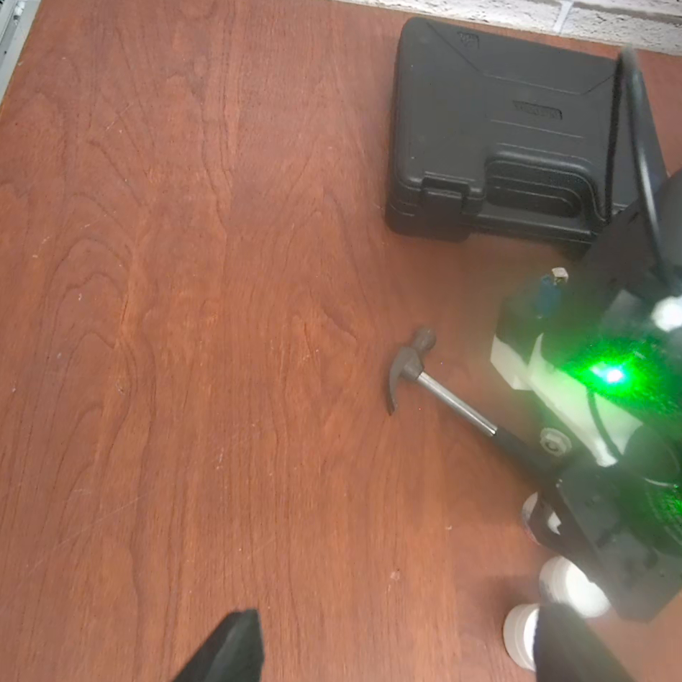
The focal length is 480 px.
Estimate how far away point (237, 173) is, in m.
0.412
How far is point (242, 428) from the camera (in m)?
0.329
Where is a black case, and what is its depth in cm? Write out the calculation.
Position in the image: (506, 108)
Edge pixels: (394, 126), (612, 142)
Size in the image = sqrt((612 - 394)^2 + (142 - 126)^2) = 219 px
Physical size ≈ 18.1 cm
Depth = focal length * physical size / size in the image = 480 * 18.1 / 219 = 39.7 cm
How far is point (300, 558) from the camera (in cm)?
30.2
